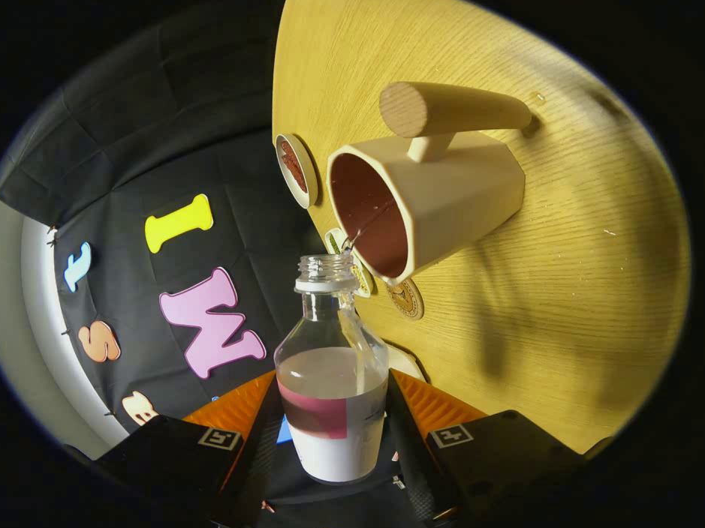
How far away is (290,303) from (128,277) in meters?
0.663

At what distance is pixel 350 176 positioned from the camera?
0.143m

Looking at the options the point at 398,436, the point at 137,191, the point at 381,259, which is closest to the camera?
the point at 398,436

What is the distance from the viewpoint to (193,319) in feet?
2.151

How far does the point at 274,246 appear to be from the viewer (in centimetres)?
74.8

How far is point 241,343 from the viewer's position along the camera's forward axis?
666mm

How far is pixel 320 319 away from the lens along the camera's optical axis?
0.114 meters

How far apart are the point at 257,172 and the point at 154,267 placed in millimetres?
549

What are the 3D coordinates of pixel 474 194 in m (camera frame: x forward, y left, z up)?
(0.108, -0.061, 0.040)

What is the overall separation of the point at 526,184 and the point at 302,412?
0.204 metres

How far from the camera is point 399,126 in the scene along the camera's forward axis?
71 mm

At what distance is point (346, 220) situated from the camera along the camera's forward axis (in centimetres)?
16.3

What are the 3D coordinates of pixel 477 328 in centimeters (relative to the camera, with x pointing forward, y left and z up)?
(22.7, -13.2, -7.6)

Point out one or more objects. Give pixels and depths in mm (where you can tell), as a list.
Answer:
- wooden table (564,293)
- clear bottle (331,368)
- thick wooden handle (451,109): 60 mm
- cream cup (429,199): 97 mm
- thin stream (364,226): 165 mm
- round coaster (296,170)

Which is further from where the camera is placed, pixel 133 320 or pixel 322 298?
pixel 133 320

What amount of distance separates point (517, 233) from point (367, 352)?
0.140 meters

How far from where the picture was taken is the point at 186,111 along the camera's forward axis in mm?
580

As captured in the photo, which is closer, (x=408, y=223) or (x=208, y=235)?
(x=408, y=223)
